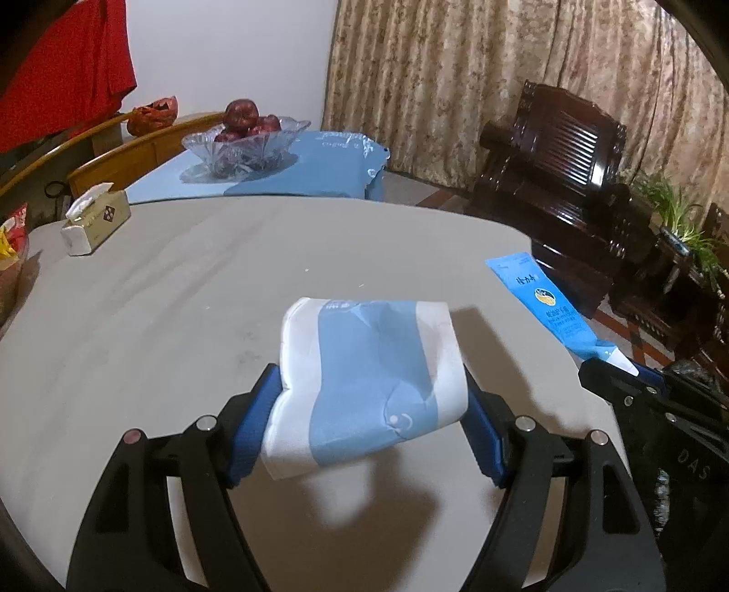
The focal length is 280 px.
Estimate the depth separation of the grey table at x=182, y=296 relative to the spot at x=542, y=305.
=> 71 millimetres
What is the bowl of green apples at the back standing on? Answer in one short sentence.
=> The fruit in the bowl is dark red, not green, and the bowl stands on a blue-covered surface.
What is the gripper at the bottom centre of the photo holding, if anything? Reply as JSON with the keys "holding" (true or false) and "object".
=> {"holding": true, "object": "soft-looking white and light blue folded item"}
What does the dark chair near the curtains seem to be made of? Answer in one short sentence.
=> It seems to be made of dark, polished wood.
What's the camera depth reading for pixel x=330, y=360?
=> 102 millimetres
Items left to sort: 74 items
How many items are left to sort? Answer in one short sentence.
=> There are 74 items left to sort.
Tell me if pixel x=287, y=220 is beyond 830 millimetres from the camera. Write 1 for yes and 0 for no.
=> 0
